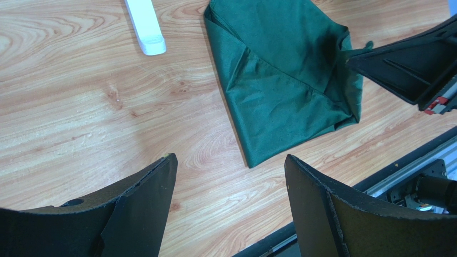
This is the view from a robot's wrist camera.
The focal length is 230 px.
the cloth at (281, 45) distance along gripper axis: 28 centimeters
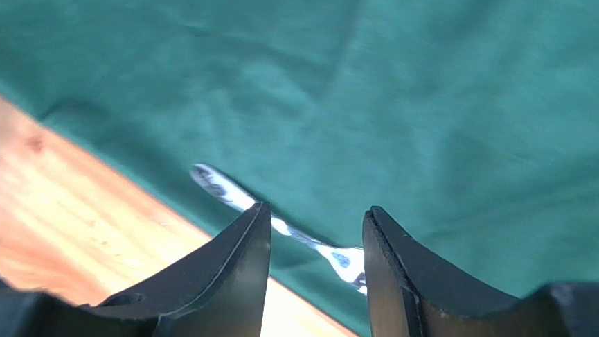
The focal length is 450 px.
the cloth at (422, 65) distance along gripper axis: 11 centimeters
